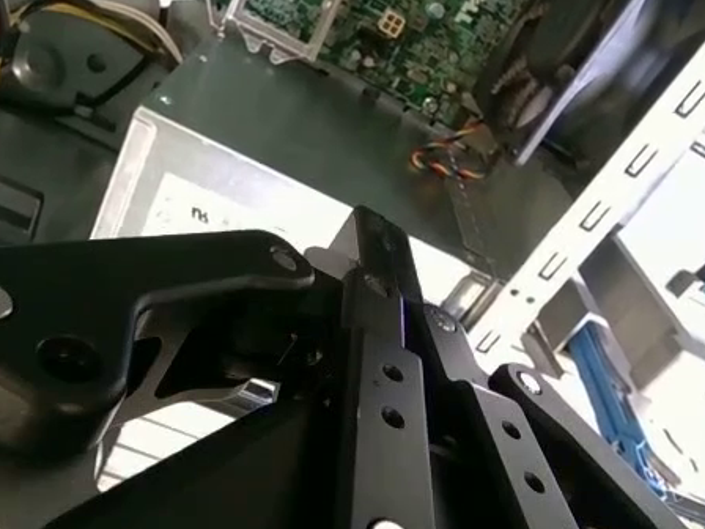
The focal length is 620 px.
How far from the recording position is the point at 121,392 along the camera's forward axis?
70mm

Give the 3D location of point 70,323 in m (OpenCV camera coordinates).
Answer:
(-0.034, 0.007, 0.074)

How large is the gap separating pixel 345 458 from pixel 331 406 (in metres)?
0.02

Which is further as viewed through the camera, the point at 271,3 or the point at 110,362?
the point at 271,3

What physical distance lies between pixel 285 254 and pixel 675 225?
350 mm

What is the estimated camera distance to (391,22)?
313 millimetres

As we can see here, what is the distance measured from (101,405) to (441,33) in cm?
30.0

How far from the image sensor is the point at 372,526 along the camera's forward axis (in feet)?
0.21

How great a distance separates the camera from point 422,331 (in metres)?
0.12

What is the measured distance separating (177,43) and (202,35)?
0.01m

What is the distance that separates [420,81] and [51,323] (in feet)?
0.96

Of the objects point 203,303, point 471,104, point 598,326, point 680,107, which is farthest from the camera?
point 598,326

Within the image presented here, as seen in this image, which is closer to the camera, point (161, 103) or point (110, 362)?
point (110, 362)

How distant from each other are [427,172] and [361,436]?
227 mm

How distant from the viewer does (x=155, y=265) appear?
0.09 meters

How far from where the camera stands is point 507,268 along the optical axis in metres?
0.23

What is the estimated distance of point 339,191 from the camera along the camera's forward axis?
8.91 inches

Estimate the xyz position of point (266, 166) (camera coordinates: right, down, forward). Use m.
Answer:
(-0.029, -0.034, 0.213)

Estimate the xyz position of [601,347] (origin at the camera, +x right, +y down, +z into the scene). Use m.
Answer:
(0.151, 0.050, 0.376)

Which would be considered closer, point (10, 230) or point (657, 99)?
point (657, 99)

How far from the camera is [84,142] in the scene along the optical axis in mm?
360

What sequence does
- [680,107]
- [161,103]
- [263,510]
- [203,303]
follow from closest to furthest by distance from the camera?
[263,510]
[203,303]
[680,107]
[161,103]

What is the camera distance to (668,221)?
38.7cm
